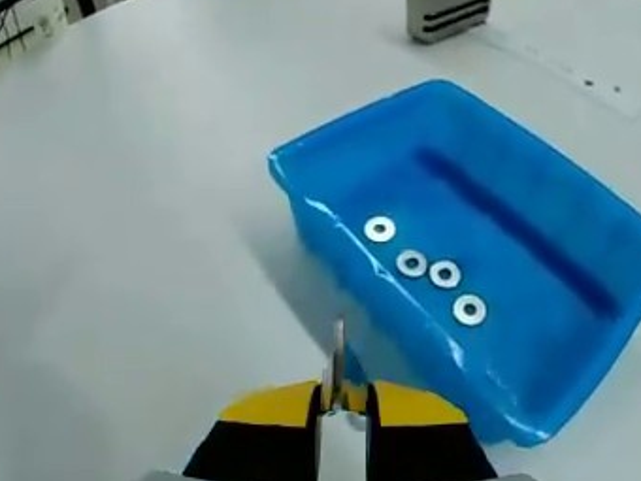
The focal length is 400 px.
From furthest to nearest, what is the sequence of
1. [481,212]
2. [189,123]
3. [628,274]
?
[189,123]
[481,212]
[628,274]

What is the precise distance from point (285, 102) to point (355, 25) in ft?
0.520

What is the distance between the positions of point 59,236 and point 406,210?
8.94 inches

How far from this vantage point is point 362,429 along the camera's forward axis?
0.154 m

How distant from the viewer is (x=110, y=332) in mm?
188

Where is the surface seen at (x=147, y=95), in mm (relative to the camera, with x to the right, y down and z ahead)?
(-161, -129, 325)

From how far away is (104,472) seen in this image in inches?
5.63

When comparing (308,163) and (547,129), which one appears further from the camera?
(547,129)

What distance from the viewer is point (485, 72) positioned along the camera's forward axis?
0.307 metres

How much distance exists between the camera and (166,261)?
0.702ft

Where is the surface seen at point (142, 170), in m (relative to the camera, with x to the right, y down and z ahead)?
(-0.128, -0.047, 0.262)

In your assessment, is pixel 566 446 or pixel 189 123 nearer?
pixel 566 446

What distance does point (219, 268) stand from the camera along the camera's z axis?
0.209 meters

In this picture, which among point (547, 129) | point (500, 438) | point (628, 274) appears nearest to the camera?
point (500, 438)

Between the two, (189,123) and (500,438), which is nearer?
(500,438)

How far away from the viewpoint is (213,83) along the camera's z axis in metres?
0.323

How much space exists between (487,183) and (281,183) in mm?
122

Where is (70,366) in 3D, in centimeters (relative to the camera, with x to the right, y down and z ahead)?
(-13.2, 7.1, 17.5)

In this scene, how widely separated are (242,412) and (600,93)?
37.9 cm

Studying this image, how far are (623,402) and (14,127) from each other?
0.552 meters

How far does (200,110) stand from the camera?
0.301m

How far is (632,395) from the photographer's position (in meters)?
0.140

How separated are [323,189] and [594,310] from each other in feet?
0.521
